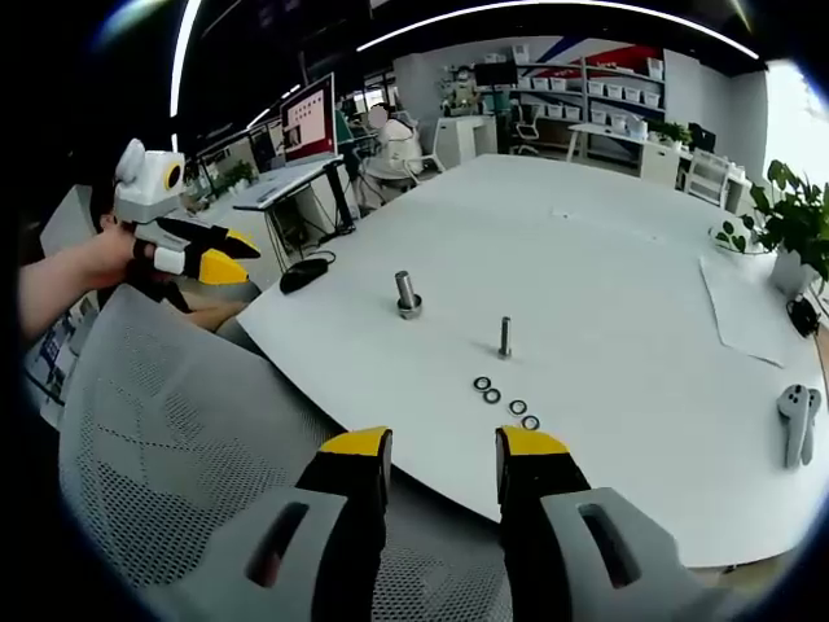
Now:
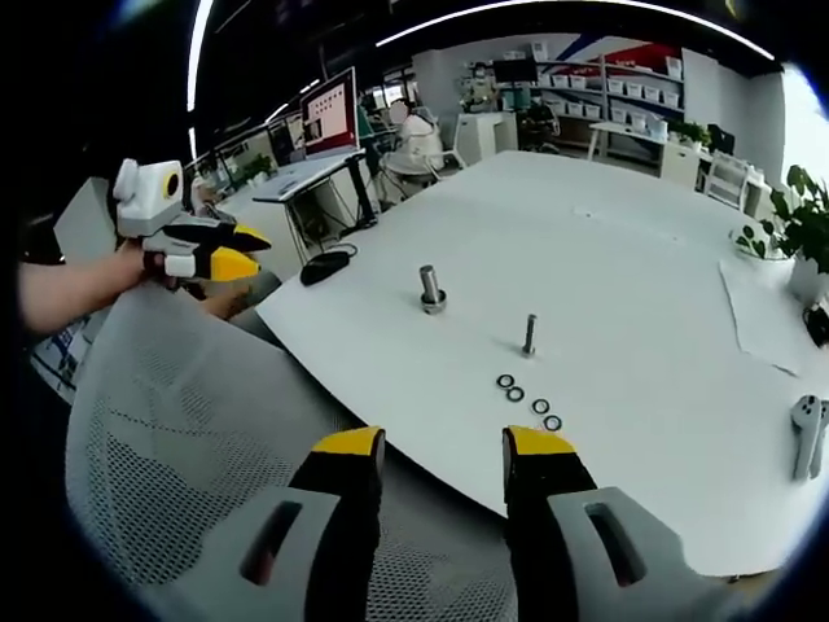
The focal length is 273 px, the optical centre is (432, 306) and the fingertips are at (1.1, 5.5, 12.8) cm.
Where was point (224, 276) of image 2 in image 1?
[212, 279]
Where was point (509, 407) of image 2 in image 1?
[486, 409]
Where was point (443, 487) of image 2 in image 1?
[428, 492]
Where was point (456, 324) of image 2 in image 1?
[433, 329]
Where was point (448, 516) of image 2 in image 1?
[435, 521]
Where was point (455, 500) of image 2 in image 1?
[440, 505]
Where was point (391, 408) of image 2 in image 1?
[372, 415]
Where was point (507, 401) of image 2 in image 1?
[484, 403]
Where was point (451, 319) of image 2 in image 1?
[428, 324]
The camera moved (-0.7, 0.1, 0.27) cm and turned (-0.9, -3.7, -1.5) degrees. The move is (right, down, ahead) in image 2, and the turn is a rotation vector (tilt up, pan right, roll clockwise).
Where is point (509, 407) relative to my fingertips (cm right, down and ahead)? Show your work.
Same point in image 1: (486, 409)
Lens distortion: small
With the camera's turn undone = (486, 409) rotated by (0.9, 3.7, 1.5) degrees = (502, 407)
Shift in x = 502 - 509 = -7 px, too small to triangulate
Depth ≈ 26.3 cm
Right of the camera ≈ 8.0 cm
Down from the camera ≈ 10.5 cm
From the fingertips = (right, down, depth) - fingertips = (8.0, 10.5, 26.3) - (1.1, 5.5, 12.8) = (6.9, 5.0, 13.5) cm
Is that point where the fingertips would close? no
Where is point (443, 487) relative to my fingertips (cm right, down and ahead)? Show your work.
Same point in image 1: (428, 492)
Lens distortion: too large to triangulate
Depth ≈ 21.6 cm
Right of the camera ≈ 1.1 cm
Down from the camera ≈ 17.1 cm
From the fingertips = (right, down, depth) - fingertips = (1.1, 17.1, 21.6) - (1.1, 5.5, 12.8) = (0.0, 11.6, 8.8) cm
Is that point where the fingertips would close? no
